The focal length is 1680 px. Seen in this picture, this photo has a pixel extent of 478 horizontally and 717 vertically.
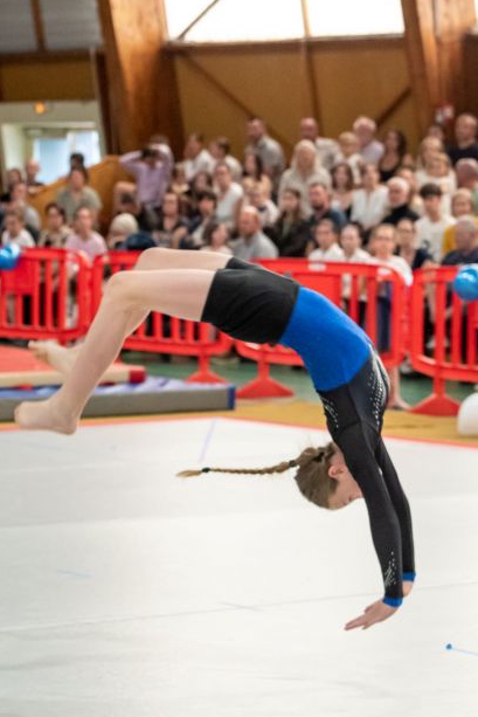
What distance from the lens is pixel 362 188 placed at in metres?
14.5

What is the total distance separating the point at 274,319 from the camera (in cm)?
522

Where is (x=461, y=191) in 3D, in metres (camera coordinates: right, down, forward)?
(1.77, -1.33, 13.33)

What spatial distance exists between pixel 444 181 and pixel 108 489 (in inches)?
269

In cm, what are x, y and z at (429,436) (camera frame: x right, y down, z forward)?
(119, 49, 1050)

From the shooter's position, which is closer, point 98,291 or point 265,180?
point 98,291

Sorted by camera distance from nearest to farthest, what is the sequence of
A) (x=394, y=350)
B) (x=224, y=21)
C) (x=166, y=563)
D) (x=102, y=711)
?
(x=102, y=711), (x=166, y=563), (x=394, y=350), (x=224, y=21)

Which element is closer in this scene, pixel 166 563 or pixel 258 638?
pixel 258 638

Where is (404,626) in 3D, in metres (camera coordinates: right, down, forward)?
(0.57, 0.92, 5.80)

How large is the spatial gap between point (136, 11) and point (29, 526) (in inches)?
528

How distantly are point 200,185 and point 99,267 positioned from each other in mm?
3625

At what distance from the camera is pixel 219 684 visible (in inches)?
199

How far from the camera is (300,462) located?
5.28m

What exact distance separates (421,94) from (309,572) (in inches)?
431

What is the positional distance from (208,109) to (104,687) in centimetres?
1585

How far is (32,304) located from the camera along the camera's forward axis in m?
13.6

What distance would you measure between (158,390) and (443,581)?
529cm

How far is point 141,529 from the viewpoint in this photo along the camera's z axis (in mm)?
7505

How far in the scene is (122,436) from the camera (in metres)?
10.4

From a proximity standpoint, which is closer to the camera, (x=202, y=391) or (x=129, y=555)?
(x=129, y=555)

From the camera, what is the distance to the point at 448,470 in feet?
30.1

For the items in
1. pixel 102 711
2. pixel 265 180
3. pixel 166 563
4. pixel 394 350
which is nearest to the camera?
pixel 102 711

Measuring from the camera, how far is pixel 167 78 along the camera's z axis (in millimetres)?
20489
